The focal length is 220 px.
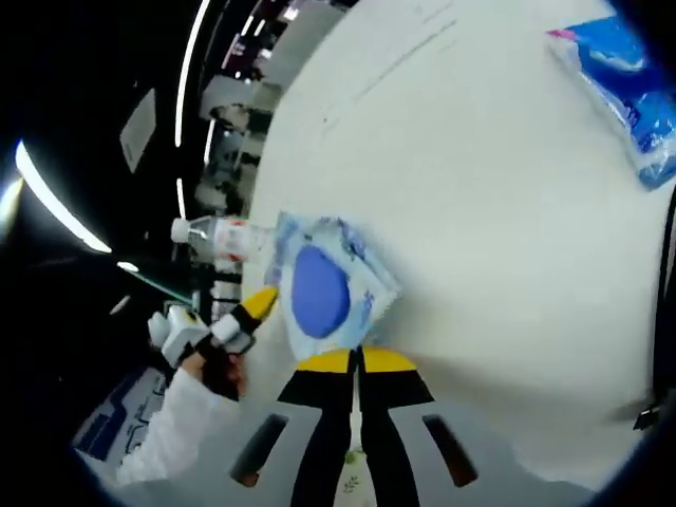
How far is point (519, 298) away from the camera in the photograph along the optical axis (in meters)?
0.081

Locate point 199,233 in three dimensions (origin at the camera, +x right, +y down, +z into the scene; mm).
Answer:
(-201, -17, 249)

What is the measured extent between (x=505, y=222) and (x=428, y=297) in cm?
6.2

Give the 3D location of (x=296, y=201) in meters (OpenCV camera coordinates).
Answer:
(-0.083, -0.071, 0.337)

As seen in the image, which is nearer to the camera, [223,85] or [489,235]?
[489,235]

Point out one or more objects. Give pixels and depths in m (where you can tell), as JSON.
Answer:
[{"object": "white sleeve", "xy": [174, 433]}, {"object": "floral paper cup", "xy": [350, 458]}, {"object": "black cable", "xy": [664, 264]}, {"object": "small blue packet", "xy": [632, 90]}, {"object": "bottle", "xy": [227, 238], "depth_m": 0.266}]

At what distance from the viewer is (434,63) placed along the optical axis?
13.7 centimetres

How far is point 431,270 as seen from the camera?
12.7 cm

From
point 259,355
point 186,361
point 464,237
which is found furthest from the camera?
point 259,355

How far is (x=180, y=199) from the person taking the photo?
12.939ft

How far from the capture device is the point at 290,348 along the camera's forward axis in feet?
0.896

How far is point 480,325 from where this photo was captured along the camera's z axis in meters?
0.095

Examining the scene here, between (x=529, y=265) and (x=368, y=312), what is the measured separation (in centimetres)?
9.2

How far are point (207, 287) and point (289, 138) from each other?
0.523 metres

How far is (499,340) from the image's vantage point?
0.278 feet

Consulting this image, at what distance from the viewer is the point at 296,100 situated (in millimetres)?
532

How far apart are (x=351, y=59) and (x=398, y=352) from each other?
41.5 cm
